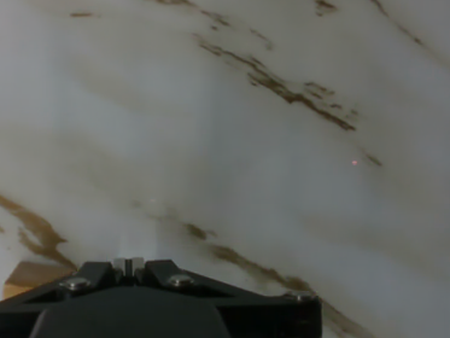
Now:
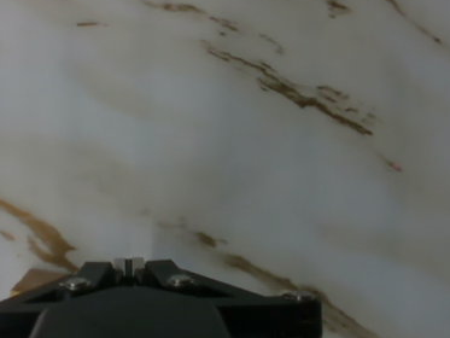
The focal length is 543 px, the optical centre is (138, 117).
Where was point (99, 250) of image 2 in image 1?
[92, 243]
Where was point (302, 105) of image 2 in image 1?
[289, 101]
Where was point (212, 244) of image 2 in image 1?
[202, 236]
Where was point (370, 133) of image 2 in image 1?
[353, 128]
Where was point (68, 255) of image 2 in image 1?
[59, 247]
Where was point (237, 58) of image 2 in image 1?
[228, 53]
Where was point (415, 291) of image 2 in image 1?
[391, 278]
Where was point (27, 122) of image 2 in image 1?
[17, 112]
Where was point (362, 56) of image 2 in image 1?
[347, 53]
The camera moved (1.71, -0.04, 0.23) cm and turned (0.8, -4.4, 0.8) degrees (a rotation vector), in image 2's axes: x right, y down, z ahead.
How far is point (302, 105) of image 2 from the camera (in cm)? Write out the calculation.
Same point in image 1: (289, 101)
Lens distortion: small
Corrected for the turn = (289, 101) rotated by (-0.8, 4.4, -0.8) degrees = (335, 106)
Parallax in x = 335 − 302 = 33 px
Pixels from centre = 335 − 138 = 197 px
Depth = (focal length × move right − pixels from centre × move ahead) ÷ parallax = (543 × 1.71 − 197 × 0.23) ÷ 33 = (928.53 − 45.31) ÷ 33 = 883.22 ÷ 33 = 26.8 cm
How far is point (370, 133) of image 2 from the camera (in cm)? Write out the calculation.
Same point in image 1: (353, 128)
Lens distortion: small
Corrected for the turn = (353, 128) rotated by (-0.8, 4.4, -0.8) degrees = (403, 133)
Parallax in x = 403 − 370 = 33 px
Pixels from centre = 403 − 138 = 265 px
Depth = (focal length × move right − pixels from centre × move ahead) ÷ parallax = (543 × 1.71 − 265 × 0.23) ÷ 33 = (928.53 − 60.95) ÷ 33 = 867.58 ÷ 33 = 26.3 cm
